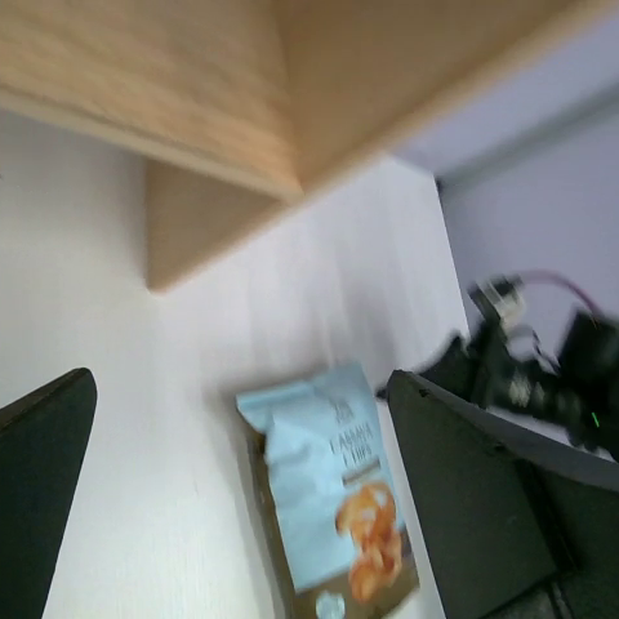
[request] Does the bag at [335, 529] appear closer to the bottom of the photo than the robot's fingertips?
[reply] Yep
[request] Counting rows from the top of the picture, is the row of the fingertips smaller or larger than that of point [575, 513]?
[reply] Smaller
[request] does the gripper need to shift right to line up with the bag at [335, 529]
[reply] Yep
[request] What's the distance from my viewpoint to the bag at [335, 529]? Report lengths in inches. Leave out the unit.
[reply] 17.9
